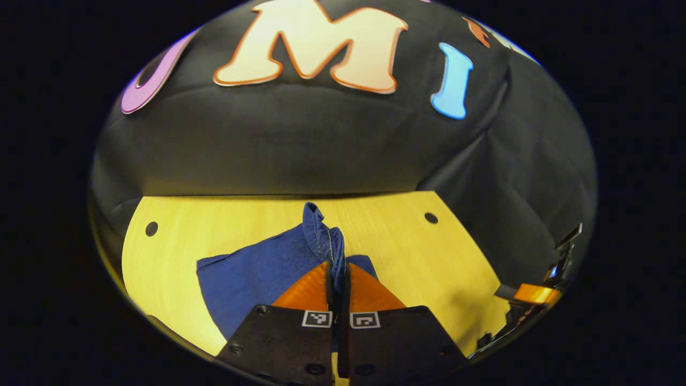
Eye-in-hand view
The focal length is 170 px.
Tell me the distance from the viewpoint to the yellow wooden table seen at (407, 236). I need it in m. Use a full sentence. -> From the viewpoint of this photo, the yellow wooden table seen at (407, 236) is 0.424m away.
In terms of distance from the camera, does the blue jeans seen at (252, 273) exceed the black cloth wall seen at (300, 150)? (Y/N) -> N
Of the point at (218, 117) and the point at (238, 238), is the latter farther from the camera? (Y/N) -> Y
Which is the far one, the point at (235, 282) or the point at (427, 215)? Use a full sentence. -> Measured from the camera, the farther of the point at (235, 282) and the point at (427, 215) is the point at (427, 215).
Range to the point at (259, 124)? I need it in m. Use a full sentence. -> The point at (259, 124) sits 0.254m from the camera.
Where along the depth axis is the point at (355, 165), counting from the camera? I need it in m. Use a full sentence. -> The point at (355, 165) has a depth from the camera of 0.392m.
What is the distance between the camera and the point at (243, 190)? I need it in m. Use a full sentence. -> The point at (243, 190) appears at a camera distance of 0.366m.
